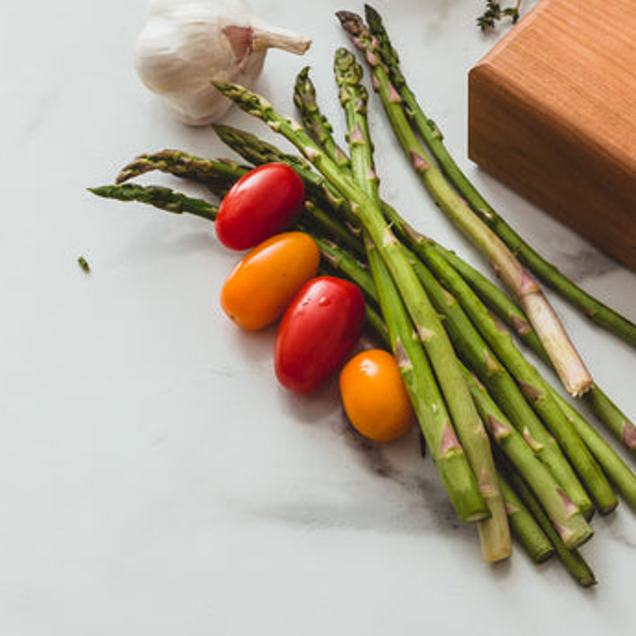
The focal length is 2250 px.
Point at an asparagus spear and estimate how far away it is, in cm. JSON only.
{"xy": [424, 321], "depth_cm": 68.5}
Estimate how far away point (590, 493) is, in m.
0.688
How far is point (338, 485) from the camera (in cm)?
68.8
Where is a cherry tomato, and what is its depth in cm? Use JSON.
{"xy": [318, 332], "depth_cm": 68.5}
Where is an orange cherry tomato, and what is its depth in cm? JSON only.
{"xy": [270, 279], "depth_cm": 69.4}
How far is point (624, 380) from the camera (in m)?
0.713
